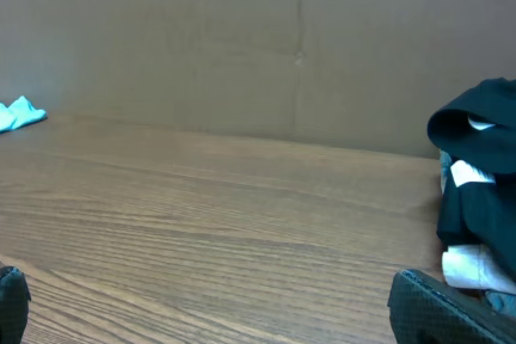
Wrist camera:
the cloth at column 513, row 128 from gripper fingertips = 39.4 centimetres
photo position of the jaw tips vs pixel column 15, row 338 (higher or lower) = higher
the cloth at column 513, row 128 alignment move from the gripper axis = 28.5 centimetres to the right; 6.3 centimetres down
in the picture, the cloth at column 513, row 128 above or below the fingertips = above
